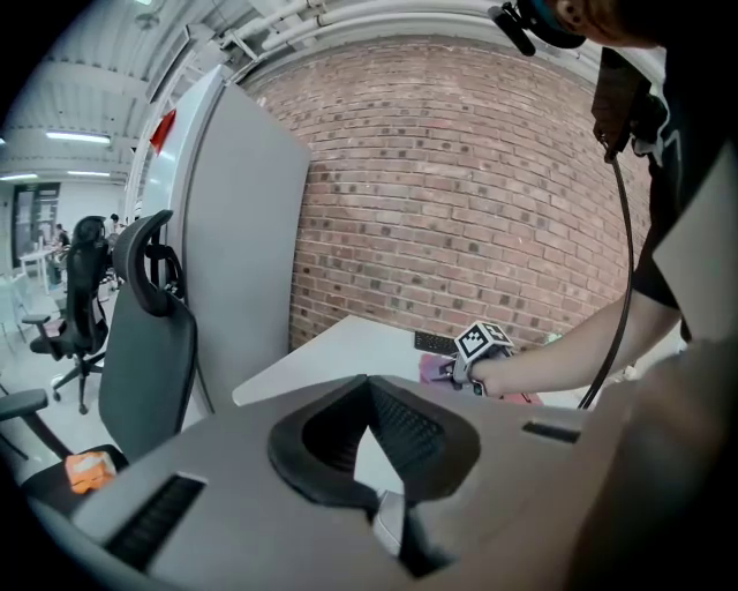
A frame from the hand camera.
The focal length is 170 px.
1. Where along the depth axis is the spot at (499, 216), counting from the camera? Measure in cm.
That's 55.6 centimeters.
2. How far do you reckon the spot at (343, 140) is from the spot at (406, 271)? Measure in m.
Best guess: 0.703 meters.
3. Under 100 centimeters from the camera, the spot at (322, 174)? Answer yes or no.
Yes.
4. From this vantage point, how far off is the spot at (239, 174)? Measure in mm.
Looks like 401 millimeters.
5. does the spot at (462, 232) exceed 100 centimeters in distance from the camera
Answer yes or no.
No.
